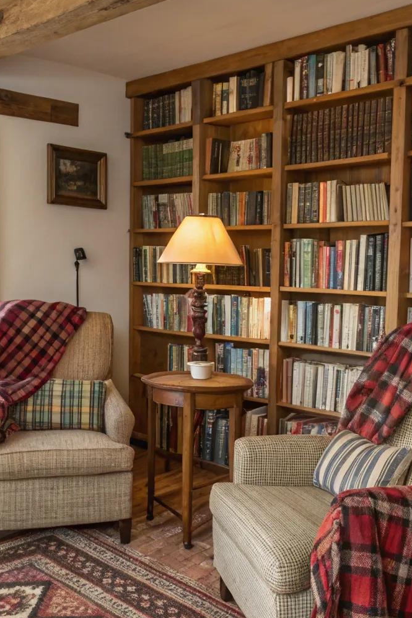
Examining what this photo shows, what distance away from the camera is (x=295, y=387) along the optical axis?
358 centimetres

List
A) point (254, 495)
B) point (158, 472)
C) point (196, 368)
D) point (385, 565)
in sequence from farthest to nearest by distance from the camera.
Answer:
point (158, 472) > point (196, 368) > point (254, 495) > point (385, 565)

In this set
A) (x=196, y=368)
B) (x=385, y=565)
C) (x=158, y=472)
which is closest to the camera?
(x=385, y=565)

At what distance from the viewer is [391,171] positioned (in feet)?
10.4

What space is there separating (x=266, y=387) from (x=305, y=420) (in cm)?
31

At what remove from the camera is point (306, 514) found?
209 cm

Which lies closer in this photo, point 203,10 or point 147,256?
point 203,10

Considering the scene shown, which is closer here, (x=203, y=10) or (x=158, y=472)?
(x=203, y=10)

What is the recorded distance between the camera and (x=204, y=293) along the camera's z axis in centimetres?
325

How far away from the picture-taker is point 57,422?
3.18 meters

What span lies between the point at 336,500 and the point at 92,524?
1.63m

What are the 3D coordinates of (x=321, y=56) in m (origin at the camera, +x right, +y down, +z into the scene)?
(0.55, -1.21, 3.45)

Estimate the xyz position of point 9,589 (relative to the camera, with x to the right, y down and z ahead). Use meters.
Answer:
(-0.71, 1.02, 2.46)

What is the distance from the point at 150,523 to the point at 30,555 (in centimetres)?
60

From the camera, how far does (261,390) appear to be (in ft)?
12.3

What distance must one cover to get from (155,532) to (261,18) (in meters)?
2.37

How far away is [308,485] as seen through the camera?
8.01 ft

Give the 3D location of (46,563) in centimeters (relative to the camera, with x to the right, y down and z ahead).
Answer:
(-63, 100, 269)

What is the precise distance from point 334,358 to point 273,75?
1484mm

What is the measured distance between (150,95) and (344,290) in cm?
191

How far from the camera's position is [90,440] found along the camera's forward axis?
2.97 metres

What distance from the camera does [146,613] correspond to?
2.33 m
